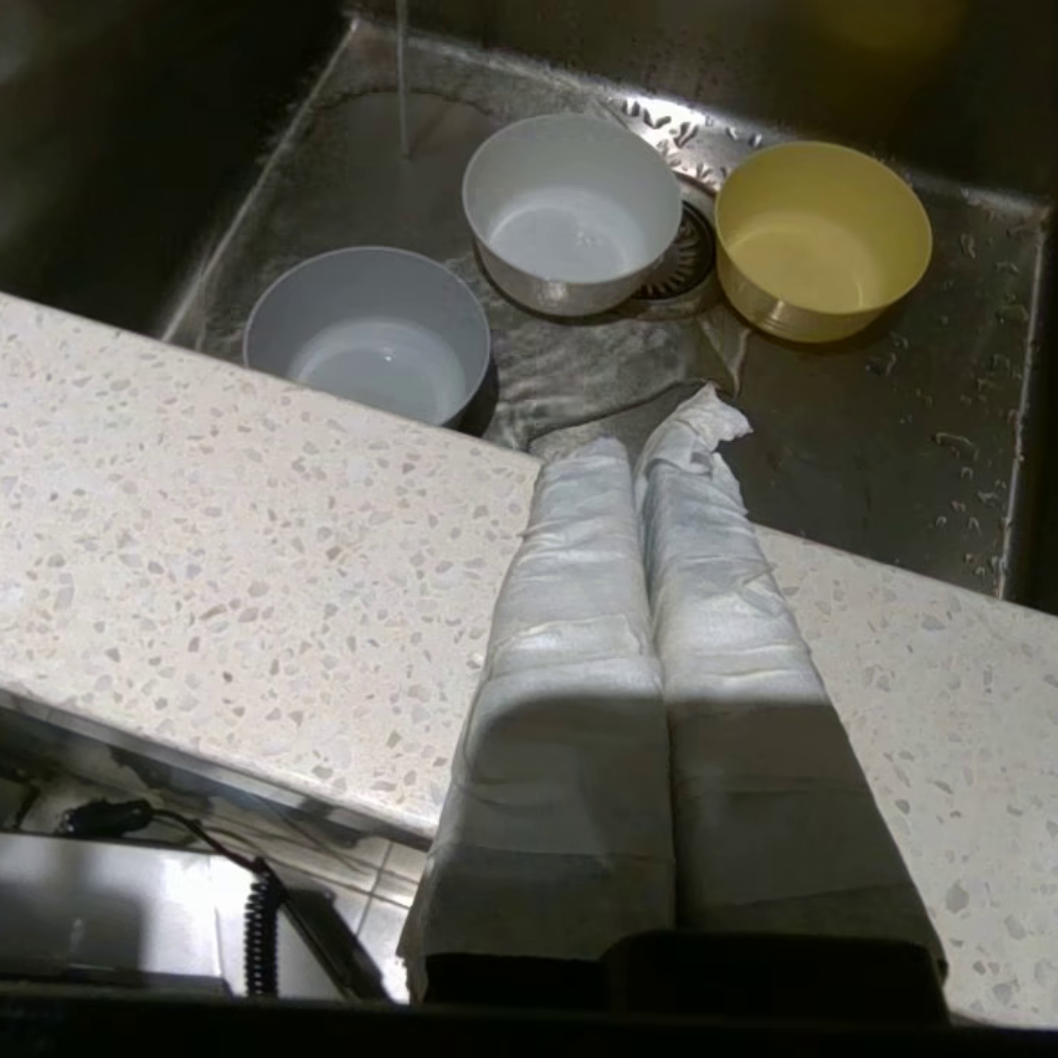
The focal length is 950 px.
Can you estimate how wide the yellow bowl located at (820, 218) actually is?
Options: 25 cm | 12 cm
12 cm
